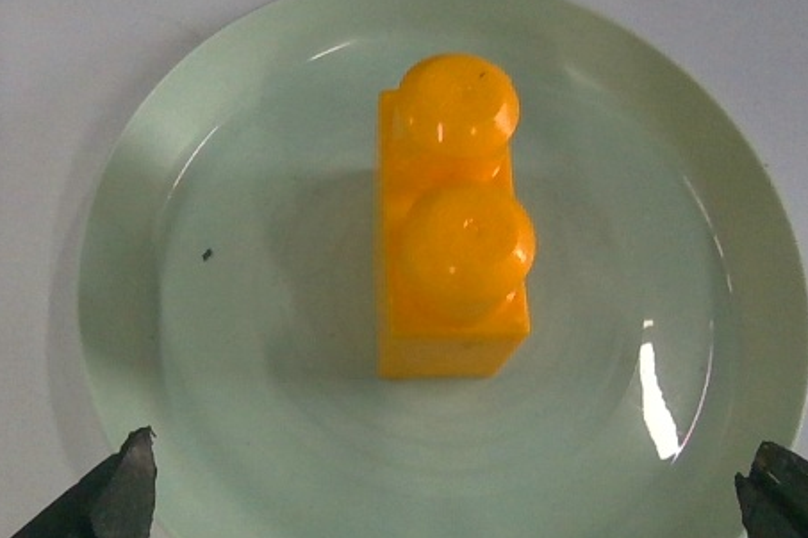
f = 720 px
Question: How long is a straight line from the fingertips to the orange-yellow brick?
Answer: 0.057 m

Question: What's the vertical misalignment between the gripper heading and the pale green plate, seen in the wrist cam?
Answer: up: 0.021 m

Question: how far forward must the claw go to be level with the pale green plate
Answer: 0.142 m

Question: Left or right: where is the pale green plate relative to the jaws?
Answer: left

